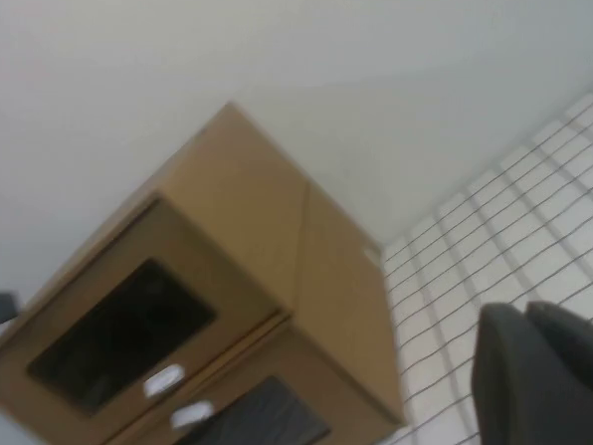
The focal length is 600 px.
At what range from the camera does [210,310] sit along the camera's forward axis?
1.479ft

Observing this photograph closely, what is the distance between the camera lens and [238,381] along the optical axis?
0.484 metres

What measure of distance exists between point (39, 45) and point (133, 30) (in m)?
0.114

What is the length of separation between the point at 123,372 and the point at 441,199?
18.19 inches

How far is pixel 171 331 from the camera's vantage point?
1.525 feet

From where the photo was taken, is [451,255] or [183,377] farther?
[451,255]

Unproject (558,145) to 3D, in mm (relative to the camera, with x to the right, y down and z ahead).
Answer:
(284, -83, 663)

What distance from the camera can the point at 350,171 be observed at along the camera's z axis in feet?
2.527

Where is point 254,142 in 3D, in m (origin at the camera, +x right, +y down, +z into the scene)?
(-0.048, -0.090, 0.679)

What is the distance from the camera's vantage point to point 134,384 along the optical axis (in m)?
0.498

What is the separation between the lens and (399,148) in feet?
2.480

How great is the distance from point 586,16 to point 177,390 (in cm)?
59.2

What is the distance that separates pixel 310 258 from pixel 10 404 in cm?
29.3

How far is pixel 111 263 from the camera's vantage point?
1.436ft

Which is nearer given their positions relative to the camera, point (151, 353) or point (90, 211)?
point (151, 353)

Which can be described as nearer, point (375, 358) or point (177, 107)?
point (375, 358)

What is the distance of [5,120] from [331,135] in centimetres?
40.5

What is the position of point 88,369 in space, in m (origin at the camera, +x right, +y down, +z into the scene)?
(-0.171, 0.121, 0.494)

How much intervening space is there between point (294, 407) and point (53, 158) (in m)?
0.476

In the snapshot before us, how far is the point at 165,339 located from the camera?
0.470 meters

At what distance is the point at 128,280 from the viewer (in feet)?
1.458
